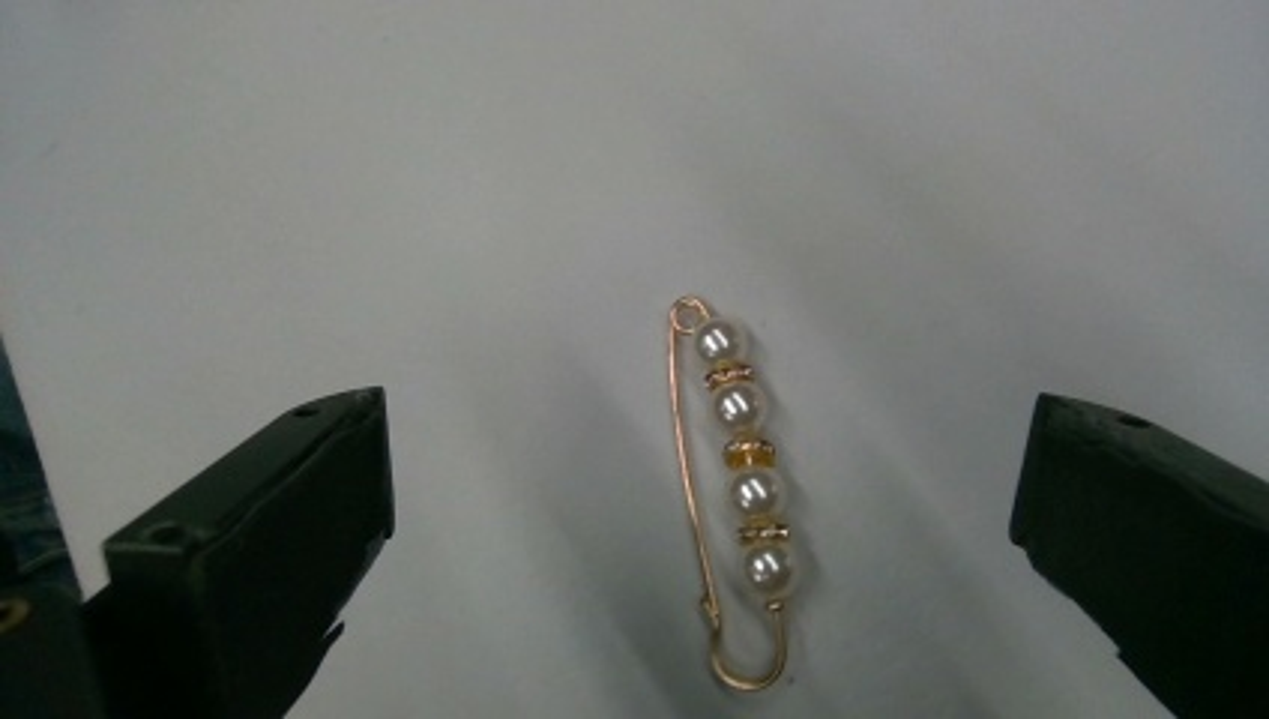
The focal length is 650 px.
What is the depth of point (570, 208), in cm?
15.6
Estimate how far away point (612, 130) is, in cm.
15.9
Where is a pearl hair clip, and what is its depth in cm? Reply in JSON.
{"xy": [716, 337], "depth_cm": 13.6}
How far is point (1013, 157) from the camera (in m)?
0.137
